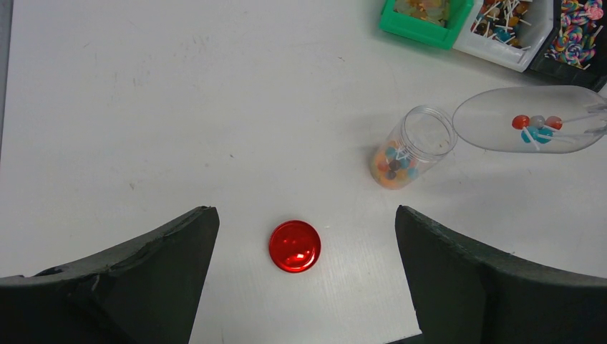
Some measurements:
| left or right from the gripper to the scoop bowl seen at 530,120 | right |
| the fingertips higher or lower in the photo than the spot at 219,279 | higher |
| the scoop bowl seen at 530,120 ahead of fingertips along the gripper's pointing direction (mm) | 143 |
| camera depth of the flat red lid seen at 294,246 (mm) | 392 |
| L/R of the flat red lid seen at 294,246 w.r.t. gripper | left |
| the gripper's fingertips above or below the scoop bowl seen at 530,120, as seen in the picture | below |
